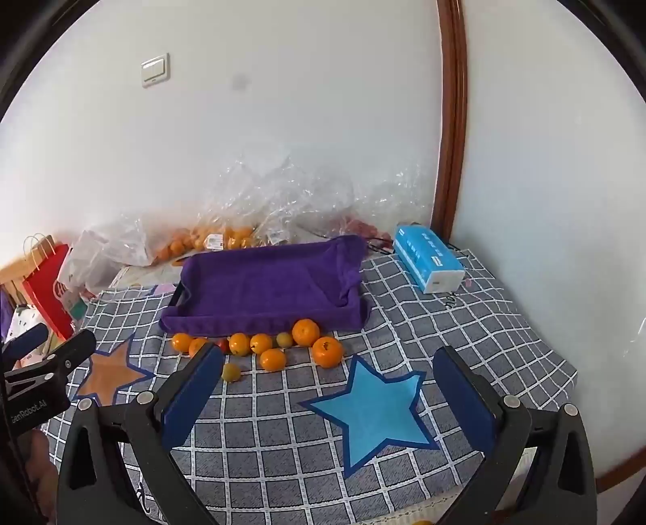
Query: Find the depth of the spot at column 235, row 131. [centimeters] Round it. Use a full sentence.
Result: The distance between the lens and the spot at column 235, row 131 is 51 centimeters.
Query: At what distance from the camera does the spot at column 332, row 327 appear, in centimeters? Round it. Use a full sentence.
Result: The depth at the spot at column 332, row 327 is 37 centimeters.
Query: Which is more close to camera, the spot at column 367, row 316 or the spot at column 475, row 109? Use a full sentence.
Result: Looking at the spot at column 367, row 316 and the spot at column 475, row 109, the camera sits closer to the spot at column 367, row 316.
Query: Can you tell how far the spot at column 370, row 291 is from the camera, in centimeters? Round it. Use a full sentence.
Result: Looking through the camera, the spot at column 370, row 291 is about 45 centimeters away.
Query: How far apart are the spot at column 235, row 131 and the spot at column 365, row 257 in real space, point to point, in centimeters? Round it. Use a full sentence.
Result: Measured point to point, the spot at column 235, row 131 and the spot at column 365, row 257 are 45 centimeters apart.
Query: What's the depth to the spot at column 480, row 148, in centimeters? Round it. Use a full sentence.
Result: The depth at the spot at column 480, row 148 is 49 centimeters.
